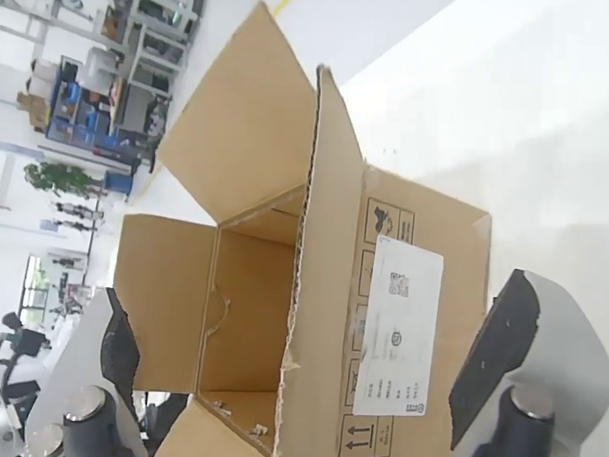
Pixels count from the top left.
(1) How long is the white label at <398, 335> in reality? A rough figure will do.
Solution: 0.13m.
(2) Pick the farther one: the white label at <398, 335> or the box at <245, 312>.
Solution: The box.
